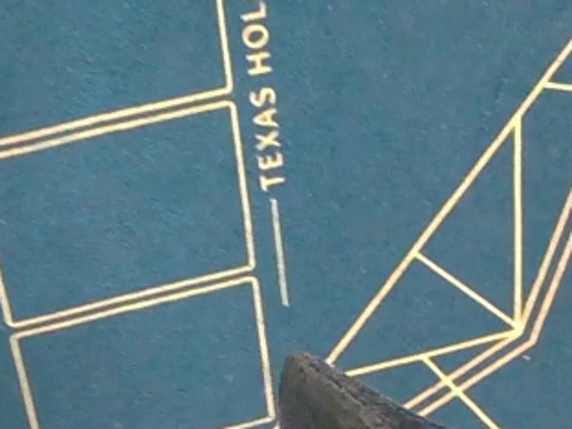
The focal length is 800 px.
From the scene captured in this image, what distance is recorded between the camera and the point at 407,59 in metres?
0.289

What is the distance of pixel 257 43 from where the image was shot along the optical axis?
26.6 cm

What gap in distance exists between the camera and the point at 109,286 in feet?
0.880

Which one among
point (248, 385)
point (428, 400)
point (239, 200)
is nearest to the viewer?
point (239, 200)

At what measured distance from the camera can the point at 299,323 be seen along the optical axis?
0.985ft

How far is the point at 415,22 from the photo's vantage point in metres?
0.286

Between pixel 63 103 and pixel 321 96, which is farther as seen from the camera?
pixel 321 96

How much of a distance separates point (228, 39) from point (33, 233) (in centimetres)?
8.9

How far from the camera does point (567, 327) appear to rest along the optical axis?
346mm

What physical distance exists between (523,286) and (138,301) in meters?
0.150

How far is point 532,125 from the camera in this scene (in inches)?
12.37

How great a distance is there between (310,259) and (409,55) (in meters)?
0.076

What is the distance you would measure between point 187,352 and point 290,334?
3.9 cm

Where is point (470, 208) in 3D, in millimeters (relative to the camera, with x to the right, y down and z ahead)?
(64, -2, 314)

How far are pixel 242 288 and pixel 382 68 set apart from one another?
3.46 inches

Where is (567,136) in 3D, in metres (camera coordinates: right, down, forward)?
(0.097, -0.027, 0.321)

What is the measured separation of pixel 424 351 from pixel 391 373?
0.049 feet

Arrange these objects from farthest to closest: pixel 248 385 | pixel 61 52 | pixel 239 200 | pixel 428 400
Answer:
pixel 428 400 → pixel 248 385 → pixel 239 200 → pixel 61 52

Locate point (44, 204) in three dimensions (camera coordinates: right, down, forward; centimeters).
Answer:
(-7.9, -0.4, 25.2)

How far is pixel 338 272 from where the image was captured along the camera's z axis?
0.300m

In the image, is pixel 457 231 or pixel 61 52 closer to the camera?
pixel 61 52

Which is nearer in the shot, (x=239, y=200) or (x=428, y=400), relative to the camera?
(x=239, y=200)

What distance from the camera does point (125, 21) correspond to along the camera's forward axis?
0.813 feet
